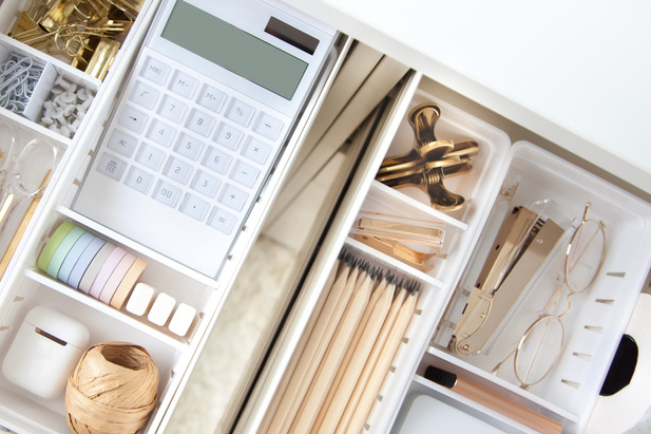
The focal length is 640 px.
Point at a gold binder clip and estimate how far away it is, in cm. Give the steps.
Position in the image: (429, 161)
Opposite edges: (423, 104), (437, 209)
Size in pixels = sqrt((437 - 423)**2 + (209 - 104)**2) = 106 px
Actual size ~ 7.1 cm
Distance from the camera = focal length * actual size / size in pixels = 640 * 7.1 / 106 = 42.9 cm
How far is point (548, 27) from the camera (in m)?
0.286
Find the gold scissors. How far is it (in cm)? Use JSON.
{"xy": [3, 207], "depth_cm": 41.7}
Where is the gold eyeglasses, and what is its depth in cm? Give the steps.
Position in the image: (550, 321)
Opposite edges: (520, 384), (600, 222)
Size in pixels = sqrt((600 - 520)**2 + (384 - 222)**2) = 181 px
Actual size ~ 13.2 cm
Distance from the camera = focal length * actual size / size in pixels = 640 * 13.2 / 181 = 46.7 cm
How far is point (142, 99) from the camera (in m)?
0.386
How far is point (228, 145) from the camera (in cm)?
38.7
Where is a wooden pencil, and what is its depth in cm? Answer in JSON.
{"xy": [293, 361], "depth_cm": 44.4}
